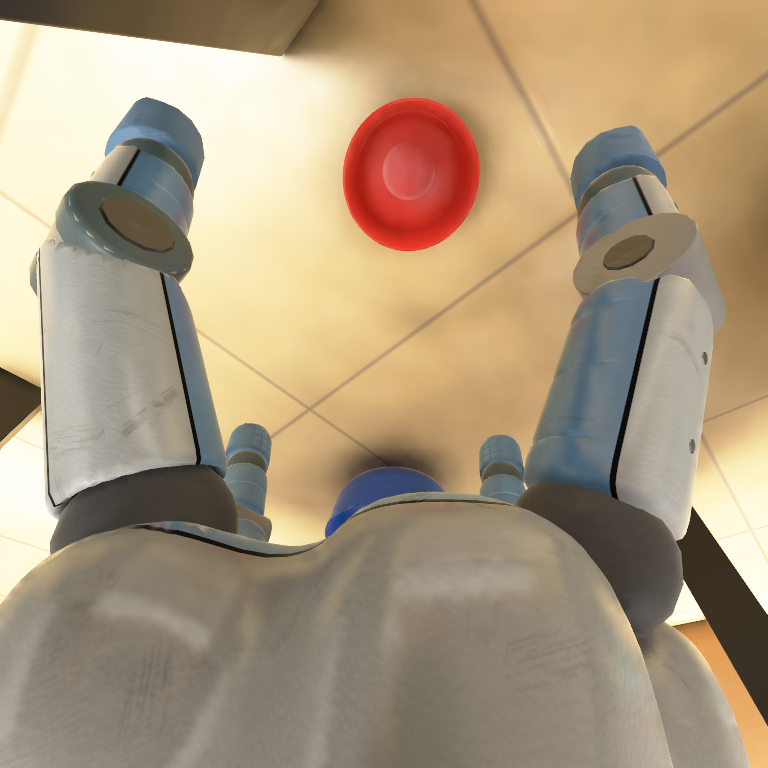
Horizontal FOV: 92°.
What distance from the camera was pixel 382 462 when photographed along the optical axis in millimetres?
518

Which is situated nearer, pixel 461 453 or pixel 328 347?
pixel 328 347

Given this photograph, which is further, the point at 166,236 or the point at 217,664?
the point at 166,236

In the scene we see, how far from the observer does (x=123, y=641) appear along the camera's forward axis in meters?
0.03

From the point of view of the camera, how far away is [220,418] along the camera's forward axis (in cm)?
46.5

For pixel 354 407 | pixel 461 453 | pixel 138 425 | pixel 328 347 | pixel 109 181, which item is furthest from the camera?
pixel 461 453

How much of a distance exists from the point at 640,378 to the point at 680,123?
327 millimetres

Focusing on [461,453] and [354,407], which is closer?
[354,407]

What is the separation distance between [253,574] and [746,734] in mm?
1255

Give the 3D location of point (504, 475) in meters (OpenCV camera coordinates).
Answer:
(0.054, 0.041, 0.165)

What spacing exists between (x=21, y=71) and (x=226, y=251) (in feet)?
0.53

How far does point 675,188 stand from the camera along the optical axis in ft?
0.95

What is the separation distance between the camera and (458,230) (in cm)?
31.2

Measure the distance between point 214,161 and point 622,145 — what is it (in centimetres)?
28.8

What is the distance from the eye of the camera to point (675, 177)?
0.28 m

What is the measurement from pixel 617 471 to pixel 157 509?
0.197 ft

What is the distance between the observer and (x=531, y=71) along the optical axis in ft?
0.80

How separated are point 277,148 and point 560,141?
209 millimetres

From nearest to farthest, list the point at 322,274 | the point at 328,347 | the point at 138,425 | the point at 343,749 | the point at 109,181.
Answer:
the point at 343,749, the point at 138,425, the point at 109,181, the point at 322,274, the point at 328,347

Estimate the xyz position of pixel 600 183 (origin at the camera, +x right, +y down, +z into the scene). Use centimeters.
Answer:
(5.5, -5.1, 9.3)

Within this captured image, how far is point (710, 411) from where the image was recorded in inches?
17.46

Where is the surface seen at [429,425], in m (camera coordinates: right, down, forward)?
(0.058, 0.053, 0.467)

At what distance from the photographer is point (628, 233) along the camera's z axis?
0.07 meters
